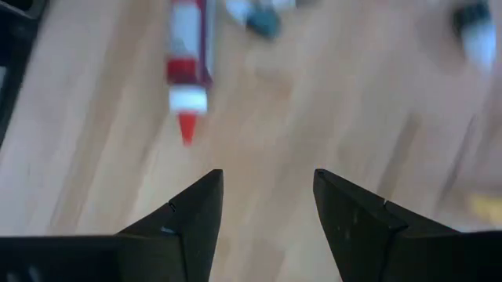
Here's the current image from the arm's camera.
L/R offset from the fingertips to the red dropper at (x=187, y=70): left 5.4 centimetres
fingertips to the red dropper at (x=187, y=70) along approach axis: 8.9 centimetres
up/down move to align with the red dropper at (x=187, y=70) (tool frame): up 3.8 centimetres
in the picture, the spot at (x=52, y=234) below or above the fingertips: below
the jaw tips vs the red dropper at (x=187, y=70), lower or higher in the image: lower
